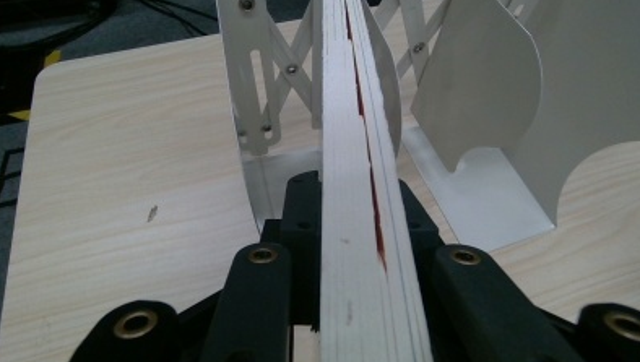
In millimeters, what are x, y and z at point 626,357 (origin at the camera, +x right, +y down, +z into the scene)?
(46, 27, 53)

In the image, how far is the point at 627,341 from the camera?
0.182 feet

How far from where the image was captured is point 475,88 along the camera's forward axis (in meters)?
0.24

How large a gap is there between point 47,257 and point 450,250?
316mm

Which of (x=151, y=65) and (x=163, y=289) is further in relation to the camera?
(x=151, y=65)

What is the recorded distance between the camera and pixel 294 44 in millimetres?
241

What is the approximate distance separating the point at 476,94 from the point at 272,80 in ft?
0.47

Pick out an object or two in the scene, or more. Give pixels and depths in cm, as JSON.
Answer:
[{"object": "book", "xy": [353, 153], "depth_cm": 8.9}]

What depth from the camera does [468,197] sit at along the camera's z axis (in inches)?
12.21

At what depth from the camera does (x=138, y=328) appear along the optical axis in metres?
0.06

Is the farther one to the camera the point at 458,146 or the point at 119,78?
the point at 119,78

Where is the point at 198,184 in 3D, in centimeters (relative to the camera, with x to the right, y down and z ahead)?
(-10.7, 0.3, 31.0)

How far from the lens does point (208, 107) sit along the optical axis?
35.6 centimetres

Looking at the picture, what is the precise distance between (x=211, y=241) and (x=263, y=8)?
0.18m

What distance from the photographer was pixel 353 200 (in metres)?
0.08

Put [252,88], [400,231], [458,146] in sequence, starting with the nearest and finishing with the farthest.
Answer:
[400,231]
[252,88]
[458,146]

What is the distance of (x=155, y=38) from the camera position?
127.9 centimetres

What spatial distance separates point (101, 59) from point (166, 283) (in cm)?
27.6
